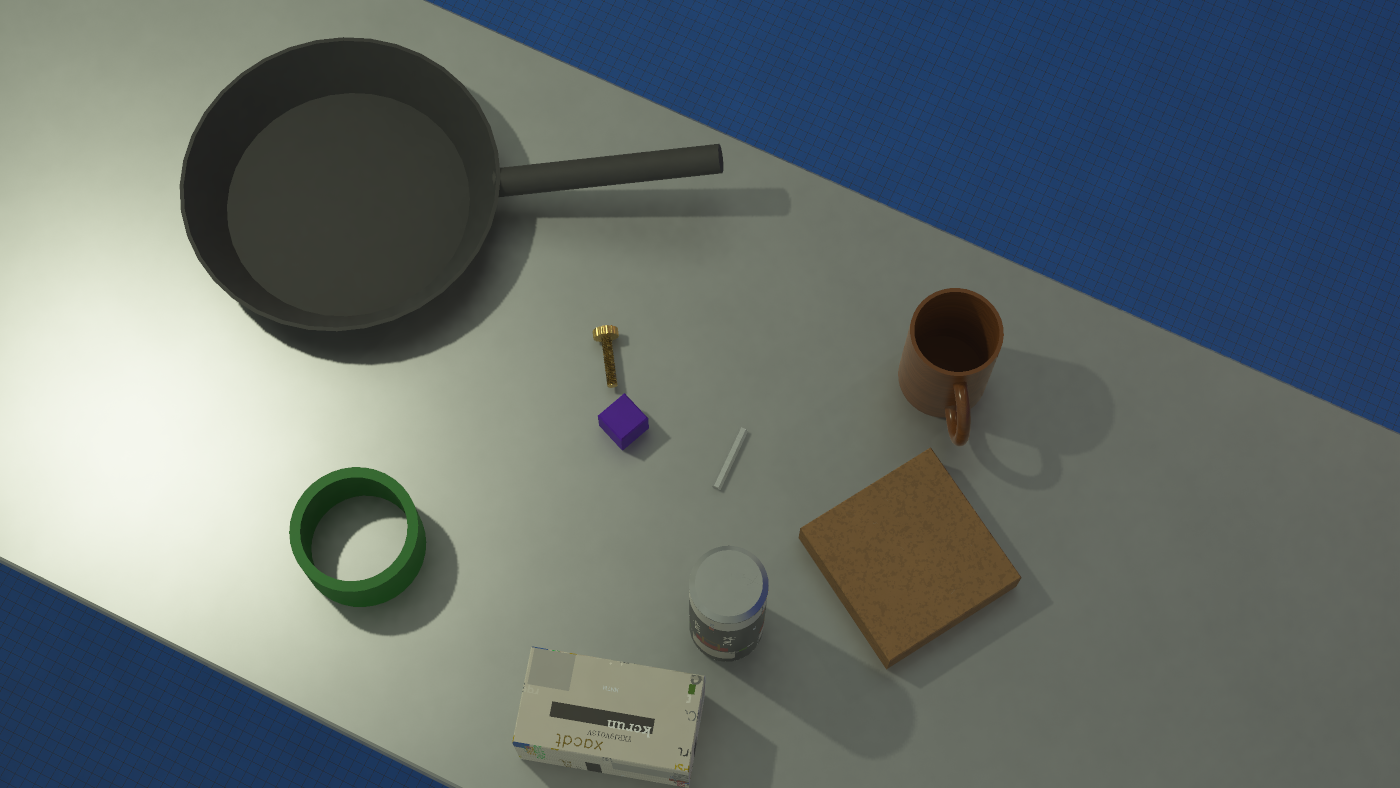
How far is the bolt at 607,348 to the cube at 623,421? Answer: ~0.06 m.
What's the distance from my viewpoint to the bolt at 607,348? Answer: ~1.62 m.
What's the depth to the mug at 950,345? Answer: ~1.63 m.
